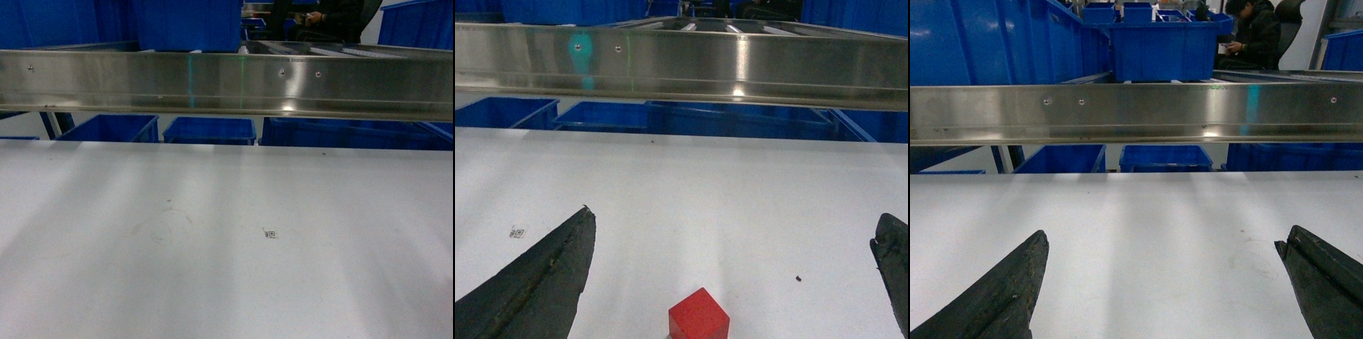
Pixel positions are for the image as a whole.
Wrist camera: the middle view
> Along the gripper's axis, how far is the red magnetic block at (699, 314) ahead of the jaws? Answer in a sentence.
It's 0.077 m.
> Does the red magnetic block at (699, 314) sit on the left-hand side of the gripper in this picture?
yes
